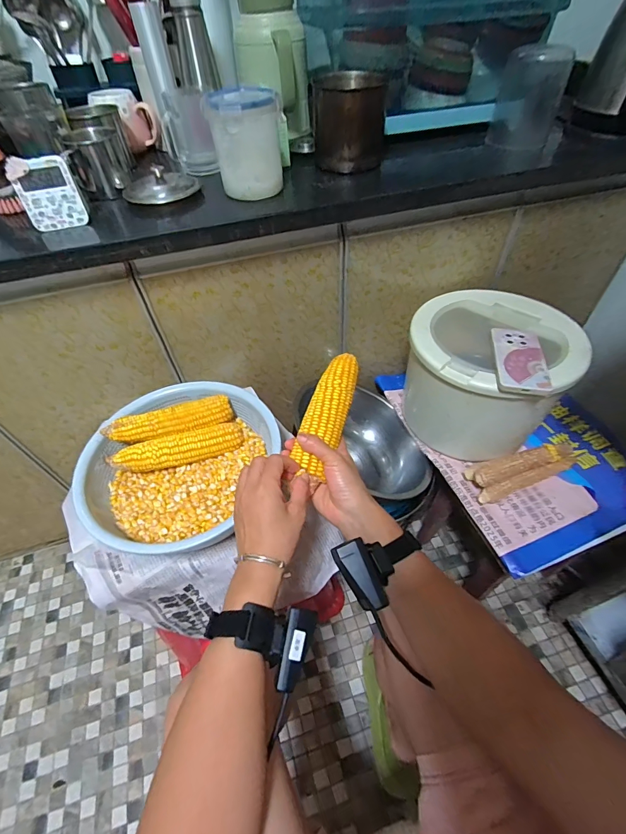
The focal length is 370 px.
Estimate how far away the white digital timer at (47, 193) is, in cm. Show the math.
Endpoints: (7, 160), (88, 224)
Real span ≈ 14.2 cm
Span in pixels = √((88 − 7)² + (224 − 160)²) = 103 px
Depth = focal length × real span ÷ span in pixels = 370 × 14.2 ÷ 103 = 51.0 cm
